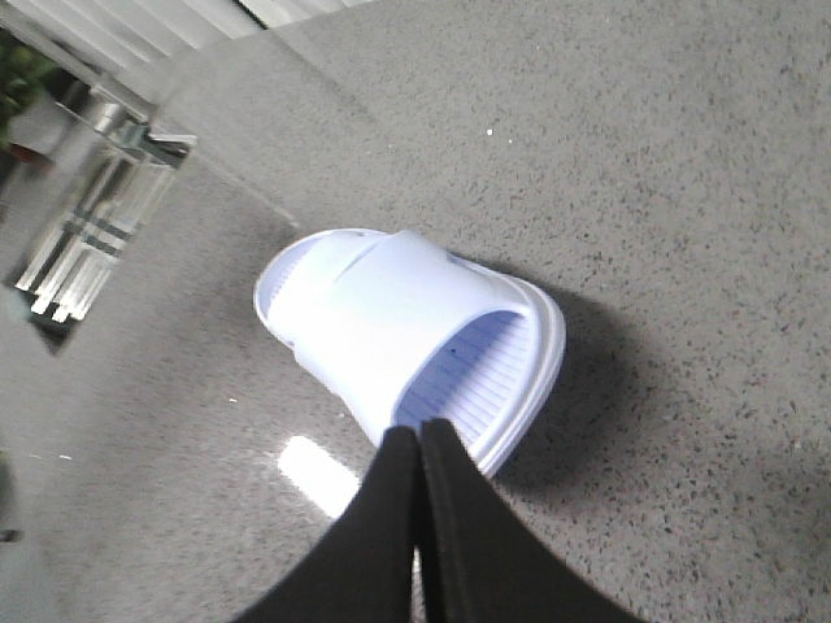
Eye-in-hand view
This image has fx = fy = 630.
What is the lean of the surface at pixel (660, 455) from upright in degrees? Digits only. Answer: 90
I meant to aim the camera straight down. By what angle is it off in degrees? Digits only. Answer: 51
